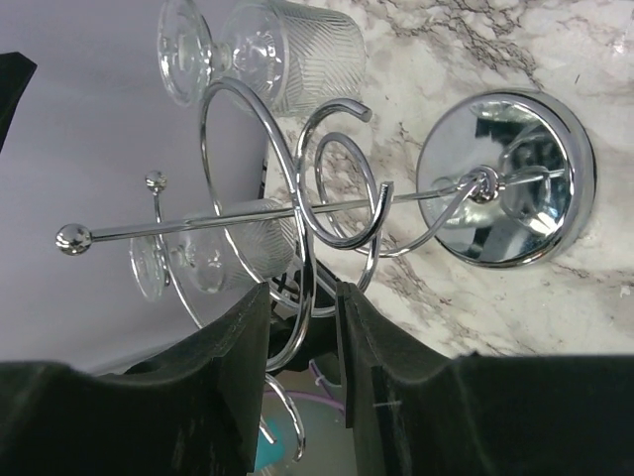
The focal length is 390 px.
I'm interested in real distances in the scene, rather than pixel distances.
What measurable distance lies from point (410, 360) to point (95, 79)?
0.552 m

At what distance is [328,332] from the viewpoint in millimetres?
517

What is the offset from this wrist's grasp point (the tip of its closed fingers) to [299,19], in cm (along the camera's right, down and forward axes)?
(-0.8, -17.2, 11.7)

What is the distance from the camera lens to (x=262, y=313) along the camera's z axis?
0.130m

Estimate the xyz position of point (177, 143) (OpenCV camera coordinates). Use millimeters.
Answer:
(-215, -147, 583)

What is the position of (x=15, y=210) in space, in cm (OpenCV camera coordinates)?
(-40.0, -3.9, 50.3)

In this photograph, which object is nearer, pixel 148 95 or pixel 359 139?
pixel 359 139

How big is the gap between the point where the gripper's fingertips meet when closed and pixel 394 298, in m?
0.318

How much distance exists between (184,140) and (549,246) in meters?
0.505

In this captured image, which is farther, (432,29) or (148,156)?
(148,156)

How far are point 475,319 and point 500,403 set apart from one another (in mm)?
366

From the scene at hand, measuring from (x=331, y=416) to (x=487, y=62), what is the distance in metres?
0.518

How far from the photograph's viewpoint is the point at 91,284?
2.023 feet

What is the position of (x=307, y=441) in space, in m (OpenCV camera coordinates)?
(-0.022, 0.349, 0.671)

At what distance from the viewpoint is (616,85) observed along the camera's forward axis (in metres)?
0.251

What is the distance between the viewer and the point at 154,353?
768 mm

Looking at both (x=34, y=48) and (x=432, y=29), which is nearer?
(x=432, y=29)

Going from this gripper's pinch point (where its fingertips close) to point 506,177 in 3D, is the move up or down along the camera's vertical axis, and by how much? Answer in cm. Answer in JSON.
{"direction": "up", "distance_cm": 7.0}

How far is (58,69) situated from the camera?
45.5cm

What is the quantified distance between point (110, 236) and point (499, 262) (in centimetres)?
28.4

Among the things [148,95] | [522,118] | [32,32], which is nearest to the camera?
[522,118]

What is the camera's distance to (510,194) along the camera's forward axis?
306mm

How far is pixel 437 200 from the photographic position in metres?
0.359

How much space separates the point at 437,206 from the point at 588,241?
0.399 ft

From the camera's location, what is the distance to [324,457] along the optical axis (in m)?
0.635

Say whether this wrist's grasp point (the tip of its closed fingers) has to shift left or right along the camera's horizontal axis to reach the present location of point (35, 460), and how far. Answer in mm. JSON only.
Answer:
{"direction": "left", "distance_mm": 18}

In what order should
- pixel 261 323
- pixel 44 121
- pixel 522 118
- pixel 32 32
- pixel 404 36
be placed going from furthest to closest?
pixel 44 121 → pixel 32 32 → pixel 404 36 → pixel 522 118 → pixel 261 323
